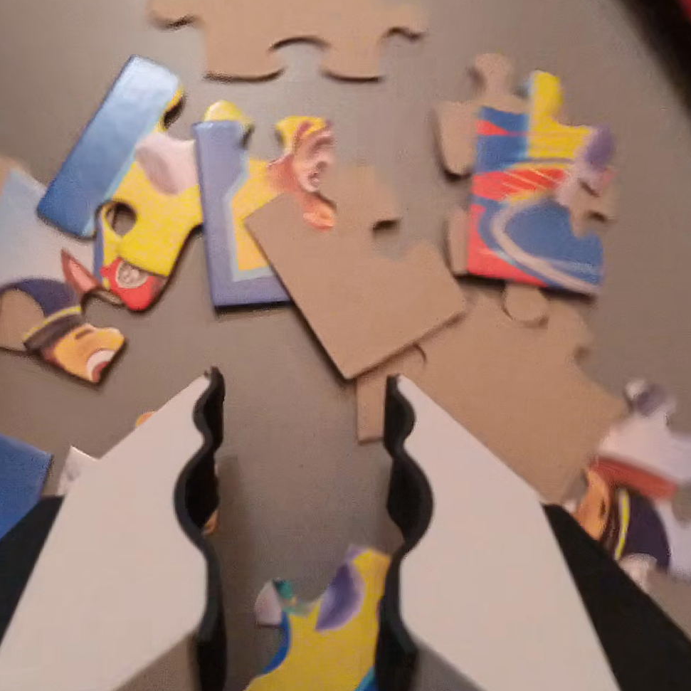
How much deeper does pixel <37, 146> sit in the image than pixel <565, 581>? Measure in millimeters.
109 millimetres.
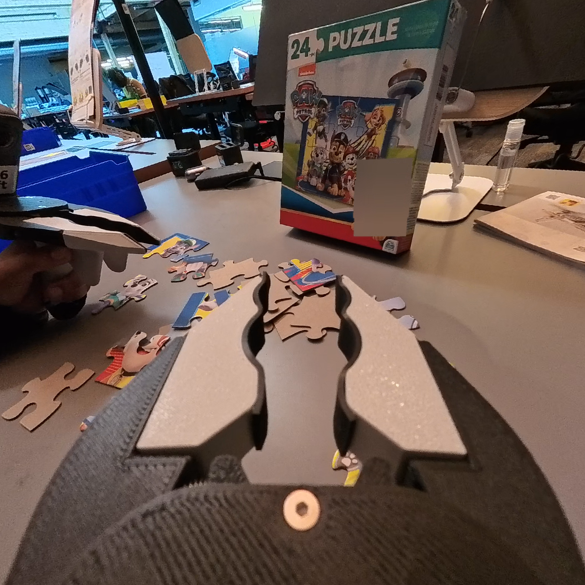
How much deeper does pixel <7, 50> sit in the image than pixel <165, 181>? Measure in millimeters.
4279 millimetres.
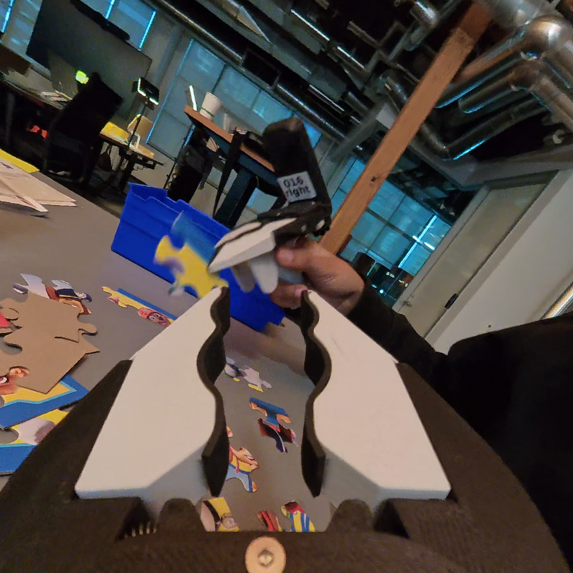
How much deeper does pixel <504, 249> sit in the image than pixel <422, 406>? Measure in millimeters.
2891 millimetres.
